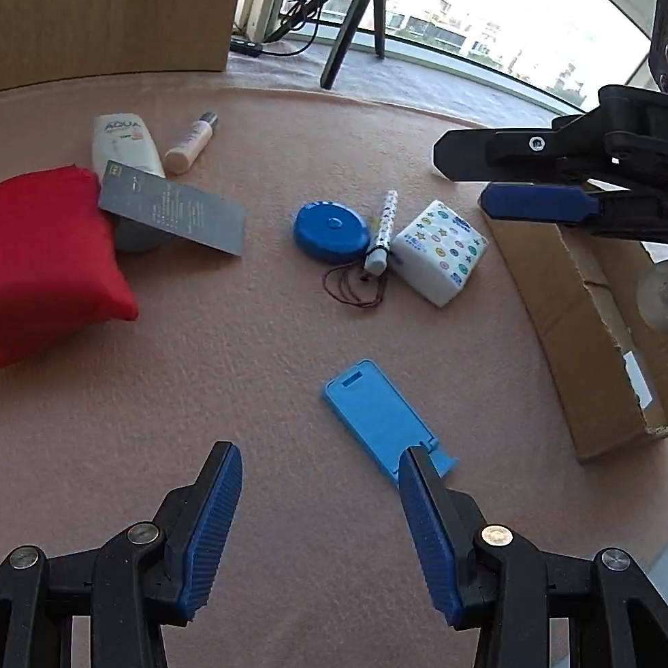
width (the blue round tape measure) = 0.05 m
distance between the blue round tape measure at (331, 233) and the cardboard box at (615, 371) = 0.21 m
